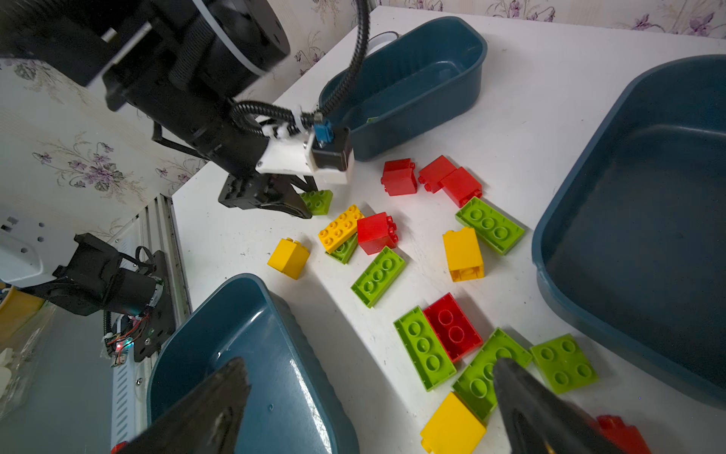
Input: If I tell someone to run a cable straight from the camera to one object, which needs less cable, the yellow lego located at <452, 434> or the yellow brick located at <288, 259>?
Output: The yellow lego.
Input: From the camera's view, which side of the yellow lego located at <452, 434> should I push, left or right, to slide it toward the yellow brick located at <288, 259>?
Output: Right.
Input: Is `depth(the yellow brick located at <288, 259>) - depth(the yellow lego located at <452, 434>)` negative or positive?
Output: Positive.
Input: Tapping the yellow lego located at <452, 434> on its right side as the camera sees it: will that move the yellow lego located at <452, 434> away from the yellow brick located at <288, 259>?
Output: No.
